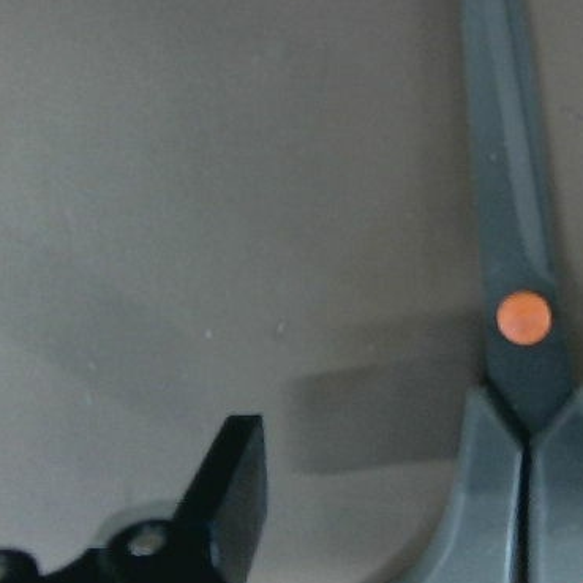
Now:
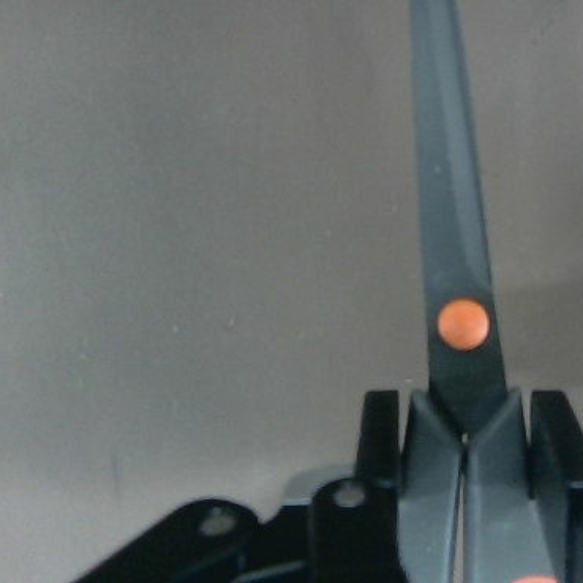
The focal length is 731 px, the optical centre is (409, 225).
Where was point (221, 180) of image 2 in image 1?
[273, 143]
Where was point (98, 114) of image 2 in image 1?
[116, 52]
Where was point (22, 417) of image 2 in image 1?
[16, 437]
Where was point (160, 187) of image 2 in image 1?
[193, 149]
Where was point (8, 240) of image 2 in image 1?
[1, 213]
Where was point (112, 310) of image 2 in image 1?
[130, 306]
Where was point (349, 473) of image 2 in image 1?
on the gripper
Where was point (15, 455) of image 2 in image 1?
[6, 483]
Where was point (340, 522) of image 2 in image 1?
on the gripper
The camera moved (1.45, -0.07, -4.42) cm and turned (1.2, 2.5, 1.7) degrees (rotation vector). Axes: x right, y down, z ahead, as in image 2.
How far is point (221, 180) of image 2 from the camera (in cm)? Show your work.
Same point in image 1: (273, 143)
Lens distortion: small
Without the rotation = (273, 143) rotated by (-1.2, -2.5, -1.7) degrees = (238, 162)
Parallax in y = 162 − 180 = -18 px
Pixels from centre = 162 − 225 = -63 px
Depth = (focal length × move down − pixels from centre × move ahead) / parallax = (731 × (-0.07) − (-63) × (-4.42)) / (-18) = (-51.17 − 278.46) / (-18) = -329.63 / (-18) = 18.3 cm
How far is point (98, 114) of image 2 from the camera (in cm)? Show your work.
Same point in image 1: (116, 52)
Lens distortion: small
Without the rotation = (116, 52) rotated by (-1.2, -2.5, -1.7) degrees = (75, 74)
Parallax in y = 74 − 114 = -40 px
Pixels from centre = 74 − 225 = -151 px
Depth = (focal length × move down − pixels from centre × move ahead) / parallax = (731 × (-0.07) − (-151) × (-4.42)) / (-40) = (-51.17 − 667.42) / (-40) = -718.59 / (-40) = 18.0 cm
